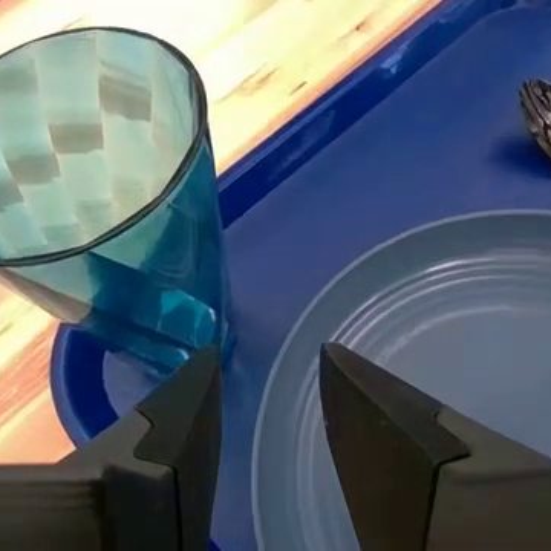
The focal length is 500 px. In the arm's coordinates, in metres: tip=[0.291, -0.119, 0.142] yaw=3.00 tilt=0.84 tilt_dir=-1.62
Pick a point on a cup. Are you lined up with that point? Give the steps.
Cup: pixel (74, 182)
Going straight down, the gripper lands at: (276, 456)
Offset right in the picture ≈ -0.076 m
Offset up in the picture ≈ 0.094 m
Picture right, in the arm's axes = (cos(yaw), sin(yaw)) = (cos(3.00), sin(3.00)) = (-0.990, 0.141)
Picture up, in the arm's axes = (-sin(yaw), cos(yaw)) = (-0.141, -0.990)
Move = offset right × picture right + offset up × picture up = -0.076 × (-0.990, 0.141) + 0.094 × (-0.141, -0.990) = (0.062, -0.104) m
Goal = tip + move = (0.291, -0.119) + (0.062, -0.104) = (0.353, -0.223) m
Length of the move = √(0.062² + (-0.104)²) = 0.121 m
Lined up (within 0.02 m)? 0.121 ≥ 0.02, so no
